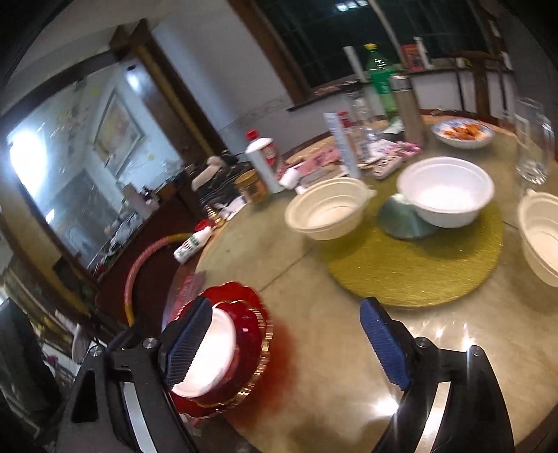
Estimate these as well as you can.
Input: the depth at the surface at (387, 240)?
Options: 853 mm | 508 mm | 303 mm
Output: 303 mm
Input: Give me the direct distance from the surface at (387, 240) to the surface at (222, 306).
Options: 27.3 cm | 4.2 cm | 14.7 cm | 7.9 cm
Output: 27.3 cm
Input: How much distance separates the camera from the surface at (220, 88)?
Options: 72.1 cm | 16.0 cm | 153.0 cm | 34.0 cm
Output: 153.0 cm
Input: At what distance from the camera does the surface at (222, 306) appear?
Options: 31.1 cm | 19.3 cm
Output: 31.1 cm
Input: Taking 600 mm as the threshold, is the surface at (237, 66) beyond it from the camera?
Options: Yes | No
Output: Yes
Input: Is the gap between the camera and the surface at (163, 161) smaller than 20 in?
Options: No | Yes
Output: No
